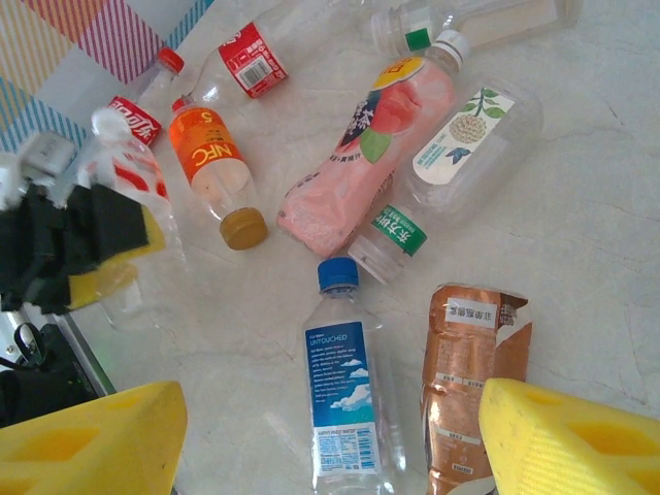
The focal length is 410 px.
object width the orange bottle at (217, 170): 5.6 cm
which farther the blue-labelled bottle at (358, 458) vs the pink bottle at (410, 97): The pink bottle
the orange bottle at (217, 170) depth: 37.7 cm
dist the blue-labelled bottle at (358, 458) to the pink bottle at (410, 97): 24.7 cm
